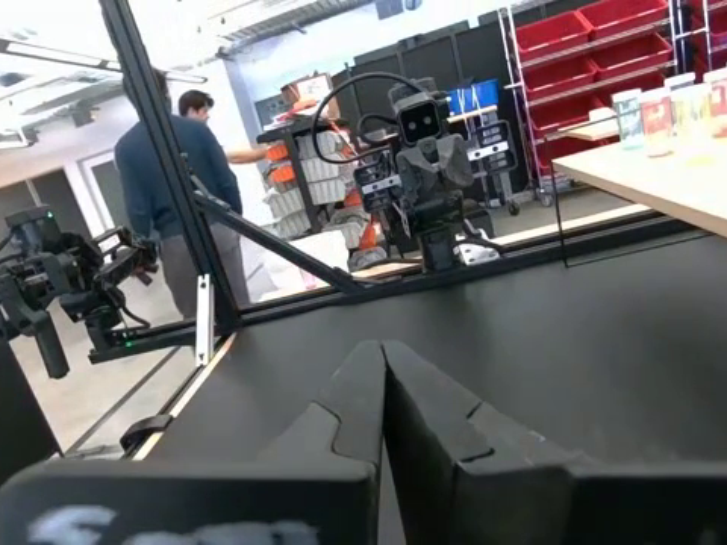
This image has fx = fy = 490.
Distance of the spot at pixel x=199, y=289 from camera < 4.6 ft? Yes.
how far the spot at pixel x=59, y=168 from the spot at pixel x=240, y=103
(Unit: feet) About 5.9 ft.
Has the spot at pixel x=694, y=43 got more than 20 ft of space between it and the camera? No.
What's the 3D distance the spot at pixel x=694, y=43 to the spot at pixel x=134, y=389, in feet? About 15.4 ft.
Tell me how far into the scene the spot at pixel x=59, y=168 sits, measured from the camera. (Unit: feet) About 13.8 ft.
